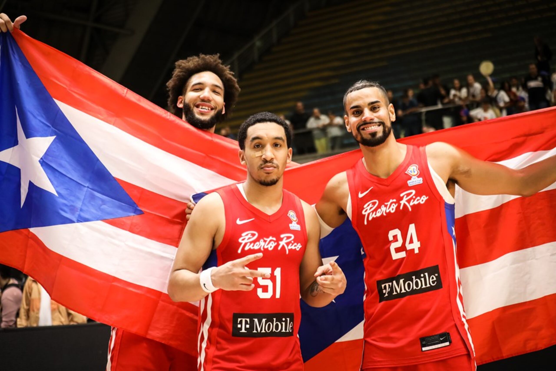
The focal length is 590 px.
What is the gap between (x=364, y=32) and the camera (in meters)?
19.0

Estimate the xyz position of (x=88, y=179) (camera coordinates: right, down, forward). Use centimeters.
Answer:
(-123, -4, 382)

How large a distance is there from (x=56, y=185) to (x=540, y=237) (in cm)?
308

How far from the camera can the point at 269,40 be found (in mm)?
20703

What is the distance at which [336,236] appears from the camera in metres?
3.88

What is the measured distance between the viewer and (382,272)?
3.26 meters

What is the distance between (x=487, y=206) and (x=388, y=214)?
0.89 metres

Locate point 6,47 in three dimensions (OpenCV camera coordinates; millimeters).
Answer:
(-1748, -890, 3801)

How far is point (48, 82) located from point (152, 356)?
6.24 feet

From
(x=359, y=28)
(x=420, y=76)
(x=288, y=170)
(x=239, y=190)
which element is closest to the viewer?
(x=239, y=190)

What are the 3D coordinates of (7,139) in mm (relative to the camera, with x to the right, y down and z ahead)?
(-1733, -292, 3779)

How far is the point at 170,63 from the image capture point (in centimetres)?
1875

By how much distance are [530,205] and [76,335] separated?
13.2ft

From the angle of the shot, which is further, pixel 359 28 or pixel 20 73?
pixel 359 28

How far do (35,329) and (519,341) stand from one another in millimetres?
4017

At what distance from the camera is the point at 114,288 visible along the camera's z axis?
12.0 feet

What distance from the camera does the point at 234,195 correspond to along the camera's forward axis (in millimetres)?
3283

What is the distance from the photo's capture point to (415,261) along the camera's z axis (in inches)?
127

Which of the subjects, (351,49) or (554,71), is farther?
(351,49)

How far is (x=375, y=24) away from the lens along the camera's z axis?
1900cm

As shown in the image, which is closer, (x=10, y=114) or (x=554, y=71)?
(x=10, y=114)

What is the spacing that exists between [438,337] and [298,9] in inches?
772

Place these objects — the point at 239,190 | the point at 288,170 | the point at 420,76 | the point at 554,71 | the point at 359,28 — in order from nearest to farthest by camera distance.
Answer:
the point at 239,190 < the point at 288,170 < the point at 554,71 < the point at 420,76 < the point at 359,28
